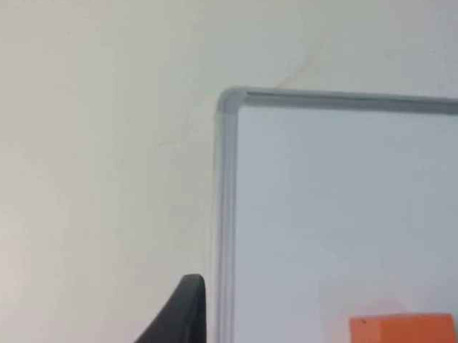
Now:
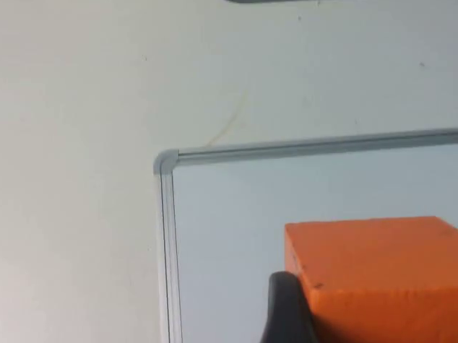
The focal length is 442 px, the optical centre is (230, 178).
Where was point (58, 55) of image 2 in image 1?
out of view
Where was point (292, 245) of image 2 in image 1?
moved
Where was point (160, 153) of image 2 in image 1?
[226, 88]
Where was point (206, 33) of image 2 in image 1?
out of view
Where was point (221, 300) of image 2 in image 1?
[285, 260]
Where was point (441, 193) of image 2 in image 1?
out of view
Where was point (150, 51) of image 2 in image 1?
out of view
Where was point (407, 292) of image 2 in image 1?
out of view
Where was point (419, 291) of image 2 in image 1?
out of view
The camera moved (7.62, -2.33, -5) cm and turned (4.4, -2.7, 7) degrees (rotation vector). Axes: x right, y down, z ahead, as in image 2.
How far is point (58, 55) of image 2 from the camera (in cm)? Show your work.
In image 1: out of view, so can't triangulate
Depth by eye ≈ 48.1 cm
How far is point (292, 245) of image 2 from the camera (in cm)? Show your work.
In image 1: it moved, so can't triangulate
Depth by eye ≈ 13.4 cm
